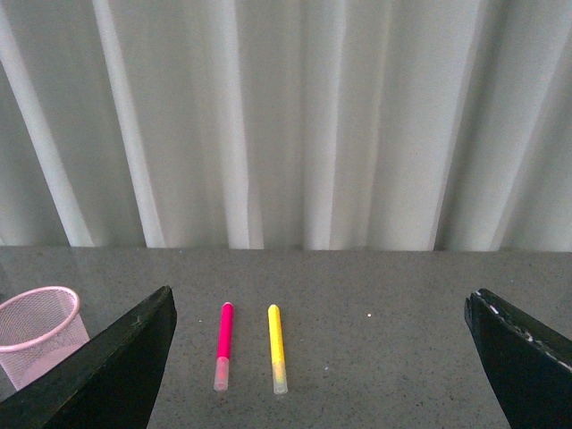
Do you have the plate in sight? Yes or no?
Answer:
No
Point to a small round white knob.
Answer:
I don't see a small round white knob.
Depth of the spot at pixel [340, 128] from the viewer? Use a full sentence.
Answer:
The photo places the spot at pixel [340, 128] at a depth of 0.544m.
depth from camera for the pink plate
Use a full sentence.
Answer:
This photo doesn't show any pink plate.
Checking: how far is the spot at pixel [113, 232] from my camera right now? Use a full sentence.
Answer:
The camera sees the spot at pixel [113, 232] at a depth of 0.696m.
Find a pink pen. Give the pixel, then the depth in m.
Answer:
[224, 343], 0.449m
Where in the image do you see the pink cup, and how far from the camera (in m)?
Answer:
[40, 326], 0.384m
